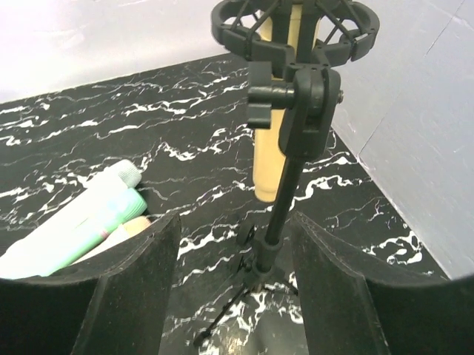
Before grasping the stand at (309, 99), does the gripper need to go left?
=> nope
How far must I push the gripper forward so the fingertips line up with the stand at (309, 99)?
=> Still 14 mm.
